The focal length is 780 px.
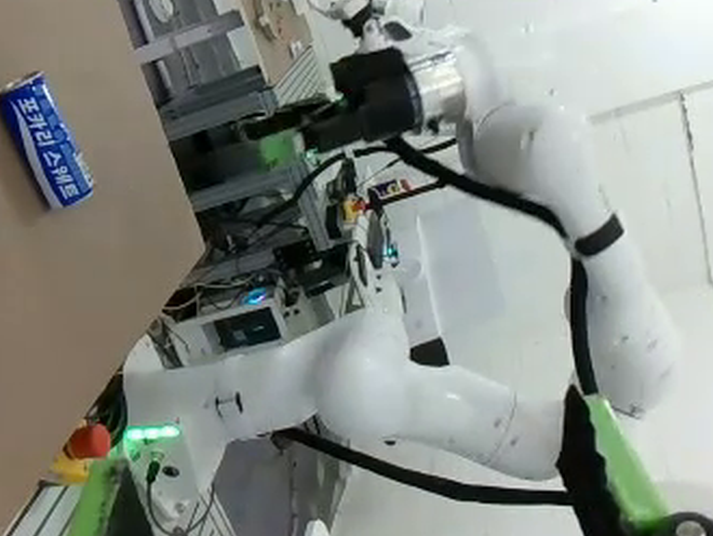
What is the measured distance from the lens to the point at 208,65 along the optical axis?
3746mm

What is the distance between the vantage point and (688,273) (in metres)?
4.694

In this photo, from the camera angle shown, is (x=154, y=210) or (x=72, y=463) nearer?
(x=72, y=463)

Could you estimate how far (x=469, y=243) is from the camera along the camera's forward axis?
9.768 feet

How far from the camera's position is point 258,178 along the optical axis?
268.5 centimetres

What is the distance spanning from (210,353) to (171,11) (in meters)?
1.801

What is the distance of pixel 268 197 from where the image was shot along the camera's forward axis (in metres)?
2.836

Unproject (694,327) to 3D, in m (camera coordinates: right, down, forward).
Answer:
(2.012, 0.369, 4.366)

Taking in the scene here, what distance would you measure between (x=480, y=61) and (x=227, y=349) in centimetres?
261.5

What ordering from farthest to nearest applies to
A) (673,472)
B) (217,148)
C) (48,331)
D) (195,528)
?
(673,472), (217,148), (195,528), (48,331)

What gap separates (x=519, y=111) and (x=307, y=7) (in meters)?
3.066

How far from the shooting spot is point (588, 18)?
402.5 cm

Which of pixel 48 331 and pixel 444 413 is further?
pixel 444 413

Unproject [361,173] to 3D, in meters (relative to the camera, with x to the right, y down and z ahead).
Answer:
(0.024, -0.377, 3.131)

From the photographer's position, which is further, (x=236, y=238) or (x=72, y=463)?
(x=236, y=238)

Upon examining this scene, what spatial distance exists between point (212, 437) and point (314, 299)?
7.371ft

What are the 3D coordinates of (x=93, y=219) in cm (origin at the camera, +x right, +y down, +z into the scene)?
(-29.1, -5.2, 83.4)

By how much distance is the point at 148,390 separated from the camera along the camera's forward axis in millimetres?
1029

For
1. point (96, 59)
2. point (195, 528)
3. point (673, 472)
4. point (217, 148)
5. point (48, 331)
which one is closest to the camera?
point (48, 331)

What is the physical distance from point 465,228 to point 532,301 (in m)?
1.352

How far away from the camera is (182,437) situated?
100.7 cm

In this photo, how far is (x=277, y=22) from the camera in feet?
9.043

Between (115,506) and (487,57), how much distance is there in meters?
0.720
